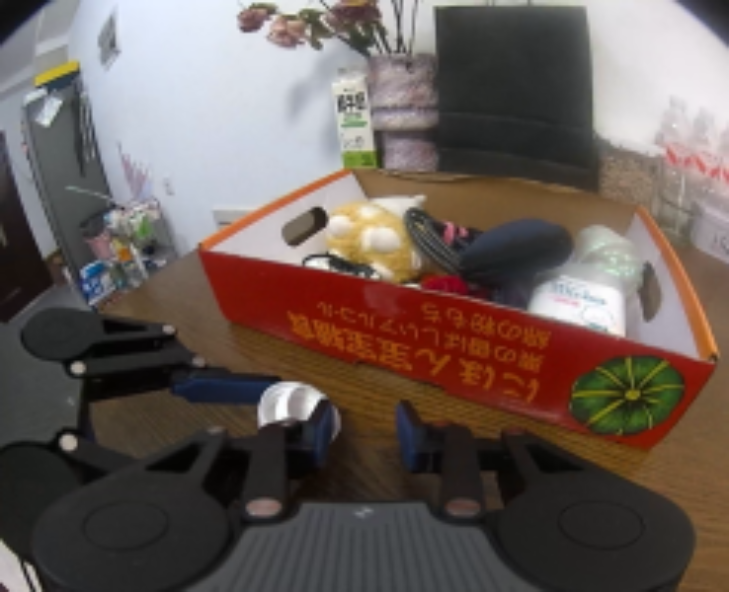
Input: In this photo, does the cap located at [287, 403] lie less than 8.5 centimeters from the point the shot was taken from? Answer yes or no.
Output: No.
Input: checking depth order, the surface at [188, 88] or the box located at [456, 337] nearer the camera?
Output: The box located at [456, 337].
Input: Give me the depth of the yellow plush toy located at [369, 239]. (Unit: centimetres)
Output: ~26.3 centimeters.
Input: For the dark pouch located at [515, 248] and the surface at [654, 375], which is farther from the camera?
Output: The dark pouch located at [515, 248].
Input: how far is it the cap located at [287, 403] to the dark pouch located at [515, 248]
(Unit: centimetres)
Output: ~14.2 centimeters.
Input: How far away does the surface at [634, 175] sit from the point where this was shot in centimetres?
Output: ~34.0 centimeters.
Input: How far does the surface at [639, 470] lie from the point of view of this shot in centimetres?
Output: ~12.6 centimeters.
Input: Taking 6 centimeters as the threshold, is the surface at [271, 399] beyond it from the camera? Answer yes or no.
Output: Yes.
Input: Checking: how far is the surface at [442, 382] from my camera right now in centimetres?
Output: ~18.1 centimeters.
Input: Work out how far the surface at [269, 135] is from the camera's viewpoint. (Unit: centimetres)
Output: ~83.4 centimeters.
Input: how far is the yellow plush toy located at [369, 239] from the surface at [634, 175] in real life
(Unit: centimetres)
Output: ~42.6 centimeters.
